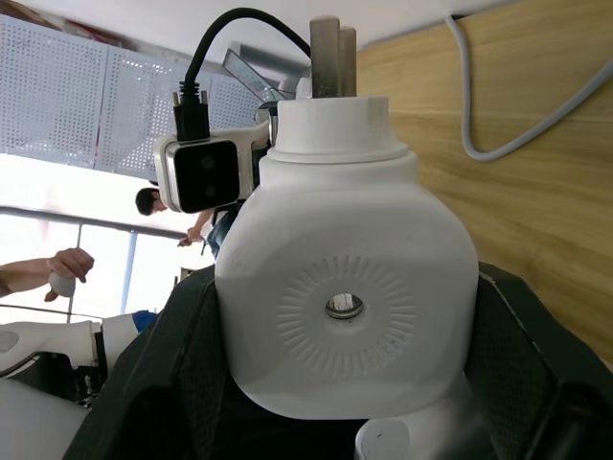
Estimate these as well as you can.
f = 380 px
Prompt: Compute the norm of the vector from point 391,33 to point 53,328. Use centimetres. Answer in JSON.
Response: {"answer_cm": 57.1}

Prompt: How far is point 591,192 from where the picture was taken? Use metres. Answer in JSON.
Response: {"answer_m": 0.251}

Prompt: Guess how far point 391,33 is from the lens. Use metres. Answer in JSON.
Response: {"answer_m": 0.550}

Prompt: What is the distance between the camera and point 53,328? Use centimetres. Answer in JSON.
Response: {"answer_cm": 35.6}

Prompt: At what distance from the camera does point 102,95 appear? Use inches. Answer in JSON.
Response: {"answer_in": 52.1}

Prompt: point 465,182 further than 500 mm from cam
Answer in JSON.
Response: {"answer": false}

